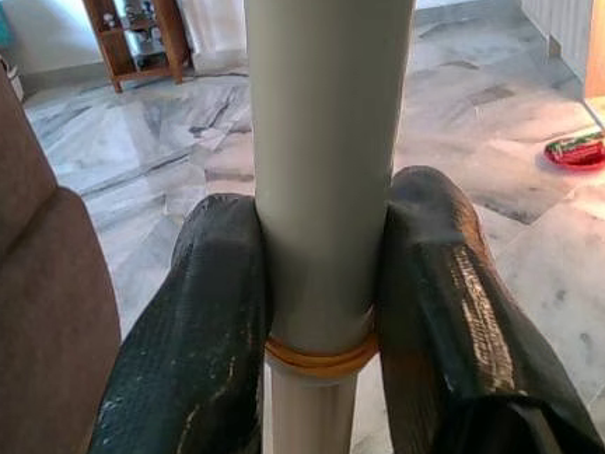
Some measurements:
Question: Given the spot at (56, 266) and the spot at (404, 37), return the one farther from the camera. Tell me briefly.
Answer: The spot at (56, 266) is deeper.

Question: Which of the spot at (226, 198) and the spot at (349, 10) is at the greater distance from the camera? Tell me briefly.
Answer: Looks like the spot at (226, 198).

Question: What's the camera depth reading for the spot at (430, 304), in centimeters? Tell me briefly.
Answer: Close to 6.7 centimetres.

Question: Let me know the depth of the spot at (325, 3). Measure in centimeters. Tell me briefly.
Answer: Maybe 6.3 centimetres.

